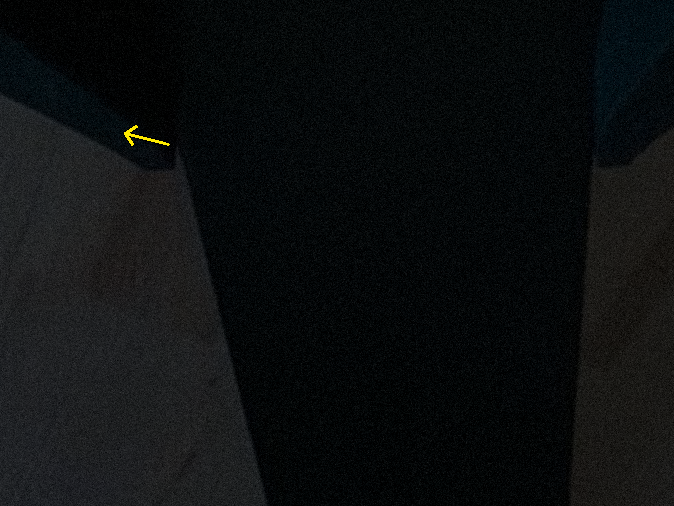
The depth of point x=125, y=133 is 3.9 inches.
